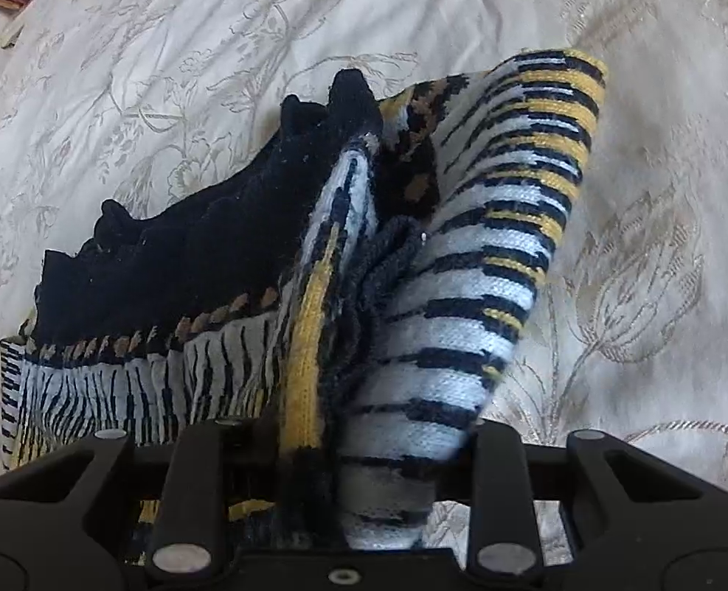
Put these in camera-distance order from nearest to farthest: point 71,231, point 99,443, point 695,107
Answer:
point 99,443, point 695,107, point 71,231

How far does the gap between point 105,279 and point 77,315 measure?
3.3 cm

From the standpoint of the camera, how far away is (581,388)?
168 mm

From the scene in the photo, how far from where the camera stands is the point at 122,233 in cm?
33.0

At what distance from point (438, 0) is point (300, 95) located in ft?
0.294

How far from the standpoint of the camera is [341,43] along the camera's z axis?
276 mm

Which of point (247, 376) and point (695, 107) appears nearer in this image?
point (695, 107)

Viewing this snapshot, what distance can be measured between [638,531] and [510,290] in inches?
2.00

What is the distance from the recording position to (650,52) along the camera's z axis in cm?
17.8

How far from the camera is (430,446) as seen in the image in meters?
0.094

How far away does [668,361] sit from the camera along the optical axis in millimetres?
152

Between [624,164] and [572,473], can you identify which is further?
[624,164]

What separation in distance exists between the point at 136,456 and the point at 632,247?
6.25 inches

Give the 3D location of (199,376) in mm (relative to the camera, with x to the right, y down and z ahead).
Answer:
(-75, 38, 244)

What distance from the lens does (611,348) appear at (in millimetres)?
165

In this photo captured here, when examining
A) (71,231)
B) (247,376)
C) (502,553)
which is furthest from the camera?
(71,231)

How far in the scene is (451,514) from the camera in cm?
16.6

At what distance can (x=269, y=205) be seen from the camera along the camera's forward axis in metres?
0.249

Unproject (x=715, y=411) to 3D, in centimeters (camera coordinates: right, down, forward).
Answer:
(10.7, 3.6, 14.0)

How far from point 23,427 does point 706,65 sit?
0.441 m

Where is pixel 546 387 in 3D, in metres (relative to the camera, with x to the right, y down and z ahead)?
(0.061, 0.031, 0.174)

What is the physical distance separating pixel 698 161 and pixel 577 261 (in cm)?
5.7

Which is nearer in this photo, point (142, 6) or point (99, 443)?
point (99, 443)
